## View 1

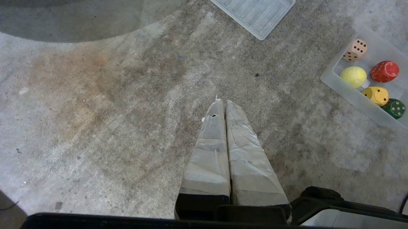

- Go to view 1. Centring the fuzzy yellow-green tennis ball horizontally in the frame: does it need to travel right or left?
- Left
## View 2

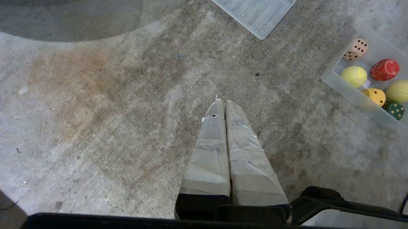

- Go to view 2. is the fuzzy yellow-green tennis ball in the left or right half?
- Right
